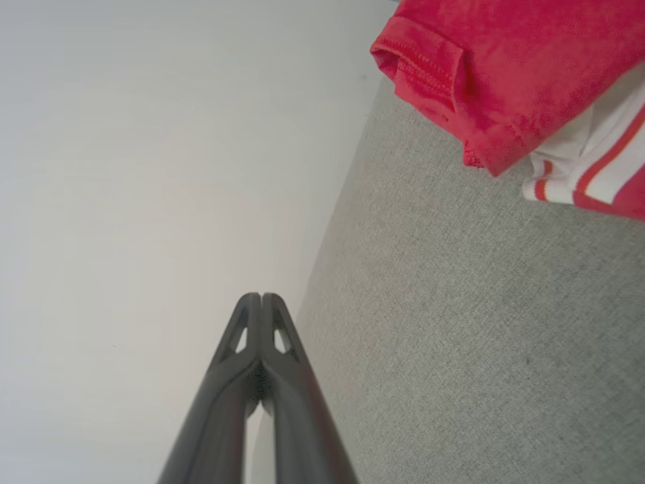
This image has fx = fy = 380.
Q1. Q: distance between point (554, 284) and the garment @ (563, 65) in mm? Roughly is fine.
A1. Close to 85 mm.

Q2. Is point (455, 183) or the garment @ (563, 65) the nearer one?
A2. The nearer one is the garment @ (563, 65).

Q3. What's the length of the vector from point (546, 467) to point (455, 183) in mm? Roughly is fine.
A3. I'd say 144 mm.

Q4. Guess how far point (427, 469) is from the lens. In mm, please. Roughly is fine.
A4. The camera is 223 mm from point (427, 469).

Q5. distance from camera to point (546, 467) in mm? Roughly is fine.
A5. Roughly 162 mm from the viewpoint.

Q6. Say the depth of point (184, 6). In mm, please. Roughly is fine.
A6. 479 mm from the camera.

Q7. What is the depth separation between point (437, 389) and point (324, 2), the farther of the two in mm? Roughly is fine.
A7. Roughly 300 mm.

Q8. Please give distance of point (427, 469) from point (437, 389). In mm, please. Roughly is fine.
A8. 47 mm

